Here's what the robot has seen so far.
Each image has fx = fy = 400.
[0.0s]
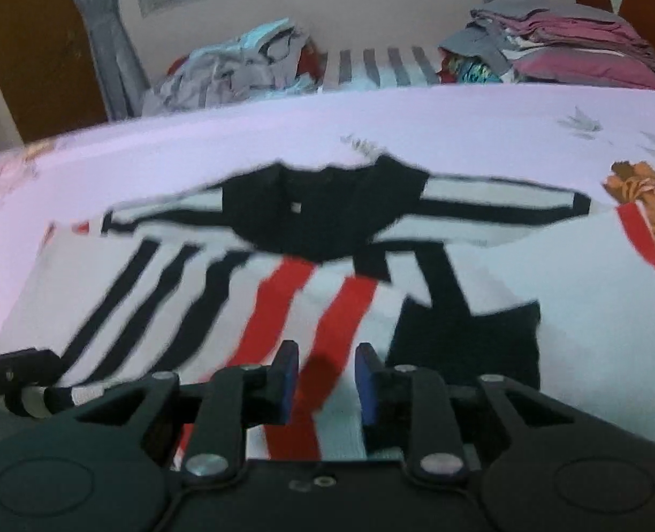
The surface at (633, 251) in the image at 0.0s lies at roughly 7.6 inches from the camera.
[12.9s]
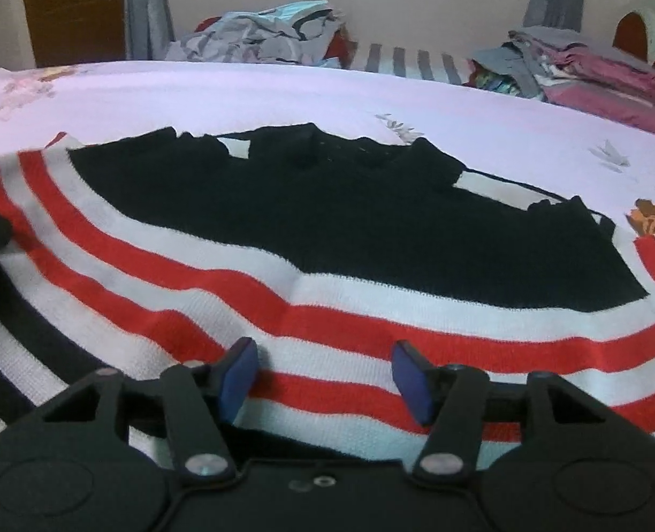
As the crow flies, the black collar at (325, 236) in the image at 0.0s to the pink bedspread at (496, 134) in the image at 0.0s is 7.9 inches.
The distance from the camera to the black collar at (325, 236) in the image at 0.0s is 10.2 inches.
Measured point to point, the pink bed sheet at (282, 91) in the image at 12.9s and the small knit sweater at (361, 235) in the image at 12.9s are 9.2 inches apart.
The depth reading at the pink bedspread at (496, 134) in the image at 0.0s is 13.0 inches.
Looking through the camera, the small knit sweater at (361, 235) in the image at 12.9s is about 8.6 inches away.
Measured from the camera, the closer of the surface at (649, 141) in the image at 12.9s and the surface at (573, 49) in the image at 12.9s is the surface at (649, 141) in the image at 12.9s.
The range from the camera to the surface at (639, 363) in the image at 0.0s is 5.8 inches.
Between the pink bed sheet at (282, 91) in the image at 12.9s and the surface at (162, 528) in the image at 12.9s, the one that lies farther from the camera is the pink bed sheet at (282, 91) in the image at 12.9s.
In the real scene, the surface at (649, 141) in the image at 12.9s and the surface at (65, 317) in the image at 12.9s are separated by 23.2 inches, point to point.
